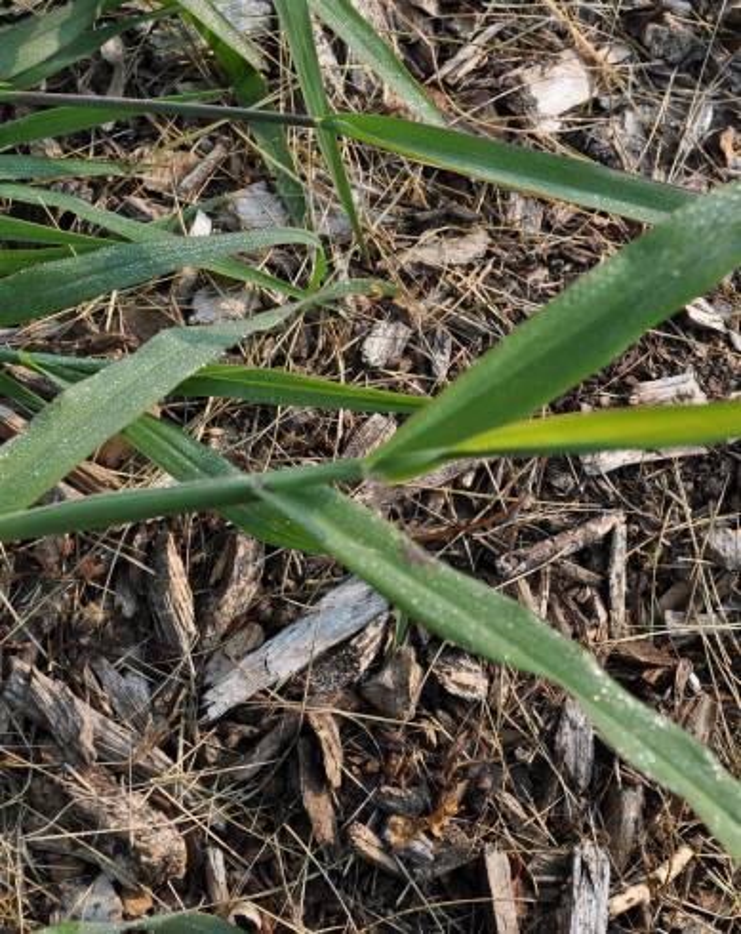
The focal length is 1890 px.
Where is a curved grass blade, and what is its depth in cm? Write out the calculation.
Location: (517, 168)
Edges: (326, 119), (680, 206)
Size in pixels = √((680 - 326)² + (206 - 119)²) = 365 px
Real size ≈ 11.0 cm
Depth = focal length × real size / size in pixels = 1890 × 11.0 / 365 = 57.0 cm
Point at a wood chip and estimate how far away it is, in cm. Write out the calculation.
Location: (298, 645)
Edges: (204, 713), (374, 591)
Size in pixels = √((374 - 204)² + (713 - 591)²) = 209 px
Real size ≈ 6.8 cm
Depth = focal length × real size / size in pixels = 1890 × 6.8 / 209 = 61.5 cm
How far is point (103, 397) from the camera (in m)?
0.524
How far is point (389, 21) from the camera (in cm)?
71.6
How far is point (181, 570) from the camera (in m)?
0.617
